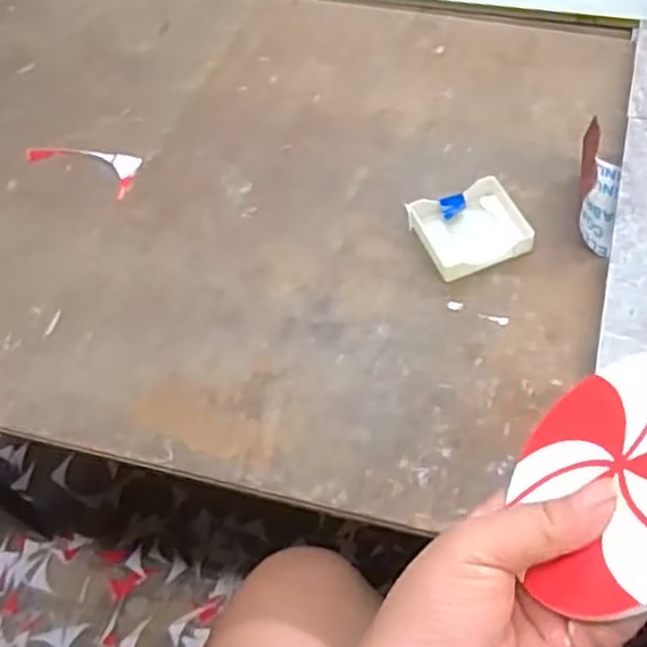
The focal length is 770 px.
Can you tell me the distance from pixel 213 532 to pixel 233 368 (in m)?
0.712

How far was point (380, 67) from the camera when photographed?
0.706 m

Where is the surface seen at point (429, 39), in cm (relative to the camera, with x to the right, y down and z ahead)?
(10.3, -27.7, 71.8)

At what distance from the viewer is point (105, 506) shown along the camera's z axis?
1230mm

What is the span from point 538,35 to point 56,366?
0.511 metres

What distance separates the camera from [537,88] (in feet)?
2.169

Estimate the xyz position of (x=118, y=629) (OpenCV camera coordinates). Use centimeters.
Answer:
(-27.0, 41.0, 113.6)

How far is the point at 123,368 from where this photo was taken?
1.827 ft

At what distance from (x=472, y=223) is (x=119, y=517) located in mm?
838

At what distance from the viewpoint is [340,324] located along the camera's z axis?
550 mm

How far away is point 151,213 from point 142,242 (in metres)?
0.033

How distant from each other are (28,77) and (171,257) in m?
0.286

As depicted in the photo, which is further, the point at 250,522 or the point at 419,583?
the point at 250,522

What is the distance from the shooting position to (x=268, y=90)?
0.706 m

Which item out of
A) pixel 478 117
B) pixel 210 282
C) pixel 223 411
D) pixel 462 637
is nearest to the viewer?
pixel 462 637

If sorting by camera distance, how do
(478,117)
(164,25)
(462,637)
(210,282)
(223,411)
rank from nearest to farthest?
1. (462,637)
2. (223,411)
3. (210,282)
4. (478,117)
5. (164,25)

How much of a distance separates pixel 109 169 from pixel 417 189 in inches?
10.32

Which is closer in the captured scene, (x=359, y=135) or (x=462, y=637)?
(x=462, y=637)

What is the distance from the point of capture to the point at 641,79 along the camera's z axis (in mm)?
621

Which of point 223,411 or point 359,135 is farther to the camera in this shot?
point 359,135

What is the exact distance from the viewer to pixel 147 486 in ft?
4.037

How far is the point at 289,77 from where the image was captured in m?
0.715

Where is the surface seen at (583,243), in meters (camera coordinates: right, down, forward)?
(0.195, -0.059, 0.551)
